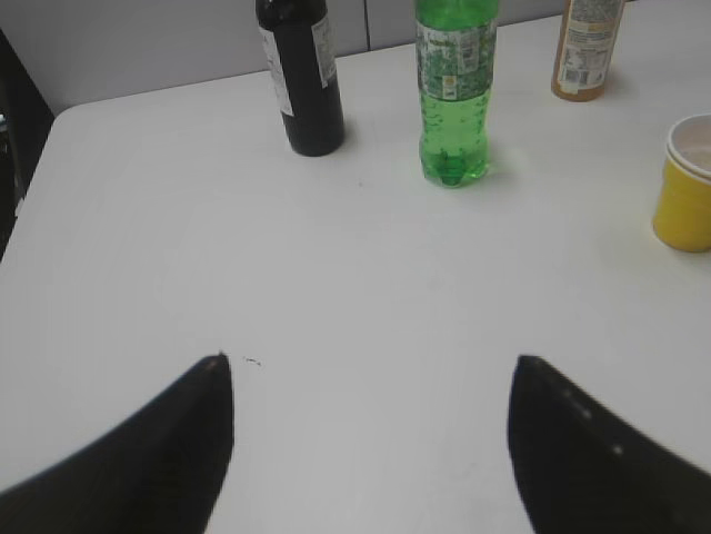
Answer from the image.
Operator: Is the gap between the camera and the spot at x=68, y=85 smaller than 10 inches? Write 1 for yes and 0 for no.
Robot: 0
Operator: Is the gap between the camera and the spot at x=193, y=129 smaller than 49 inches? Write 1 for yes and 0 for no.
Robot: 1
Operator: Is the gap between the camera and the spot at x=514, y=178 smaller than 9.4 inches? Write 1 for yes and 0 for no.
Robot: 0
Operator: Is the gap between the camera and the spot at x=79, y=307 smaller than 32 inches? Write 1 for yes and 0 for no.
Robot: 1
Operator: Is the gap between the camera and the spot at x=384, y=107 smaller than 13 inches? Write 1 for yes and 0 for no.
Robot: 0
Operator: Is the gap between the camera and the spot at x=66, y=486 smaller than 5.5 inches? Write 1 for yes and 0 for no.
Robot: 1
